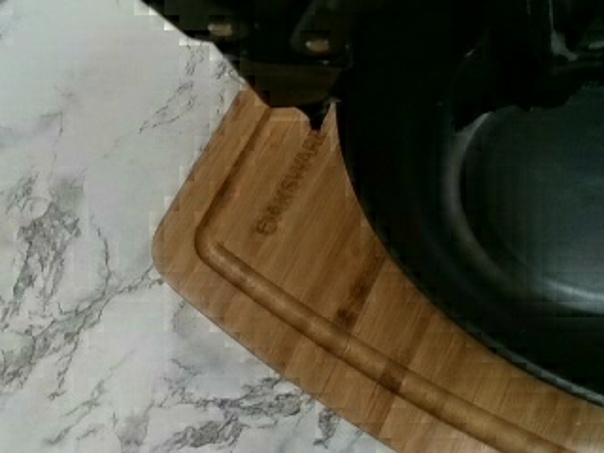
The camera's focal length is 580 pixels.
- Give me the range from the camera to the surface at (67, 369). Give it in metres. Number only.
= 0.232
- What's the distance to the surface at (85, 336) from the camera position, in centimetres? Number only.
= 23.6
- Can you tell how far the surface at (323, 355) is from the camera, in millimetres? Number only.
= 200
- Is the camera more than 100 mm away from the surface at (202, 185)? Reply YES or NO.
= YES
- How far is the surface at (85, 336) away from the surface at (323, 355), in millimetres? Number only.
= 102
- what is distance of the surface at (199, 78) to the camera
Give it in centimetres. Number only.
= 27.5
